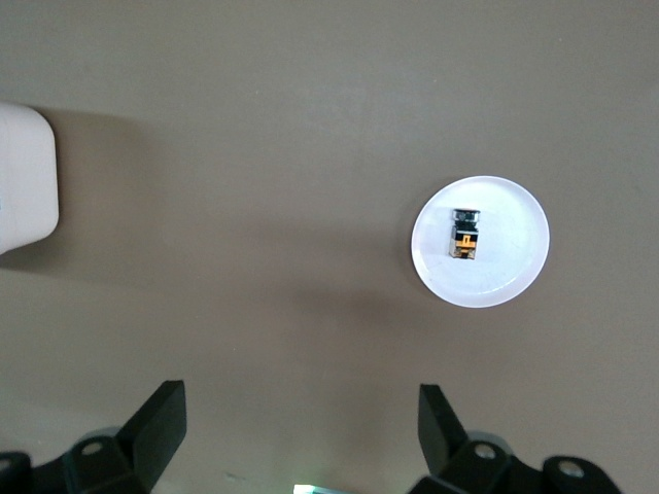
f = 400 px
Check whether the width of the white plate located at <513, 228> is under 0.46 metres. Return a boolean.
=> true
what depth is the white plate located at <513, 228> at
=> It's 0.552 metres away.
